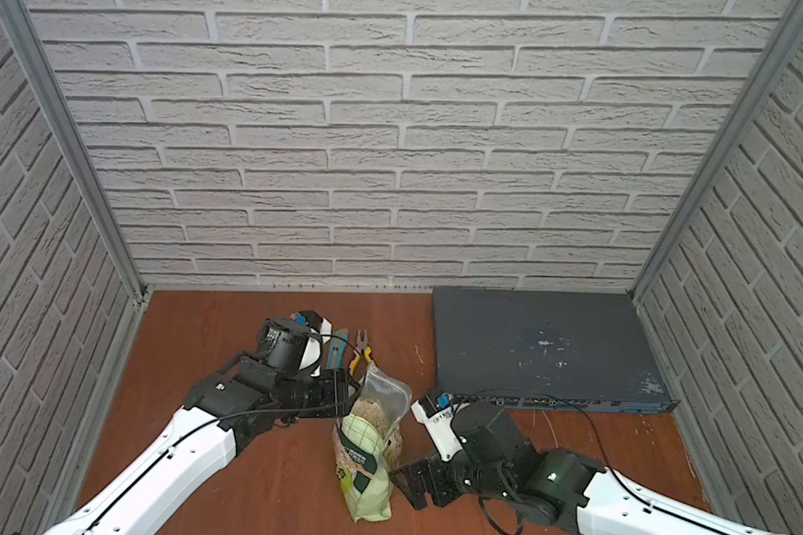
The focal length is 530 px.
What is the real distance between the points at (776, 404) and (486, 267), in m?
0.599
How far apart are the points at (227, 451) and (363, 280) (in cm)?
77.9
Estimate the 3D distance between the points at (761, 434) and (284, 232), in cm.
97.1
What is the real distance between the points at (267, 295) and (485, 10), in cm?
72.3
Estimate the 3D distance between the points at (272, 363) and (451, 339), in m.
0.583
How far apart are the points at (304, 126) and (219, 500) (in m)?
0.686
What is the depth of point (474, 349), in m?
1.082
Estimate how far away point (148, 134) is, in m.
0.975
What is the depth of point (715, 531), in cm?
47.7
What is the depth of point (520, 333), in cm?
110.4
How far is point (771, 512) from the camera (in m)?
0.866
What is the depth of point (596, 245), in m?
1.178
